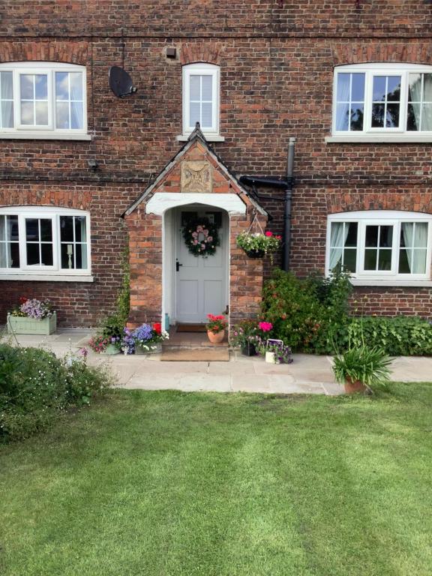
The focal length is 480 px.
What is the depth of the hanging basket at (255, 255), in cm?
799.0
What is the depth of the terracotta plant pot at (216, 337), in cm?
860.9
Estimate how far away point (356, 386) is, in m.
5.988
